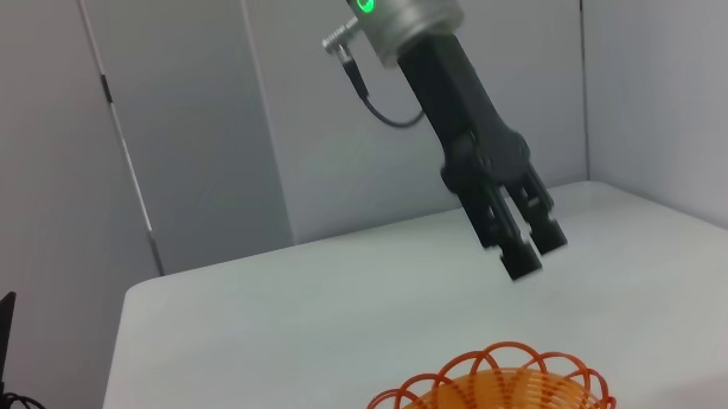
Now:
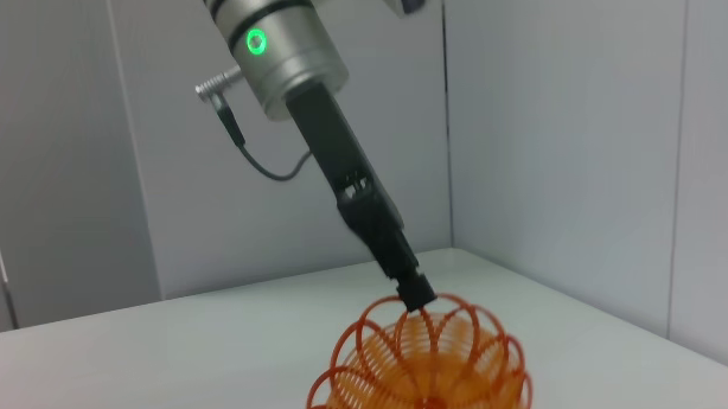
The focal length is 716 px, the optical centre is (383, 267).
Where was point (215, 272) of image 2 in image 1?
[342, 216]
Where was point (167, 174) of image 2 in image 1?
[293, 120]
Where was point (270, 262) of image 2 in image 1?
[396, 204]
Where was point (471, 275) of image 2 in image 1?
[609, 212]
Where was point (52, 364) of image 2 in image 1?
[196, 309]
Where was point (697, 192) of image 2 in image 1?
out of view
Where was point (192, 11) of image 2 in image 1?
out of view
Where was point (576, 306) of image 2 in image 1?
out of view
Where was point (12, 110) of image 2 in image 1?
[145, 63]
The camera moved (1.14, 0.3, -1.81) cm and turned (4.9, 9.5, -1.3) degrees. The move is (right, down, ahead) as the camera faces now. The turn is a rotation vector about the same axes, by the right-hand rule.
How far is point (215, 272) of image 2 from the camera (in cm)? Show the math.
Match in image 1: (342, 216)
Lens distortion: small
Corrected for the turn = (342, 216) rotated by (-4.9, -9.5, 1.3) degrees = (221, 275)
Disparity in x = 221 - 215 = 6 px, too small to triangulate
Depth ≈ 89.3 cm
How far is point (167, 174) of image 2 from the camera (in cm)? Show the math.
Match in image 1: (293, 120)
Lens distortion: small
Corrected for the turn = (293, 120) rotated by (-4.9, -9.5, 1.3) degrees = (174, 176)
Disparity in x = 174 - 167 = 7 px, too small to triangulate
Depth ≈ 84.4 cm
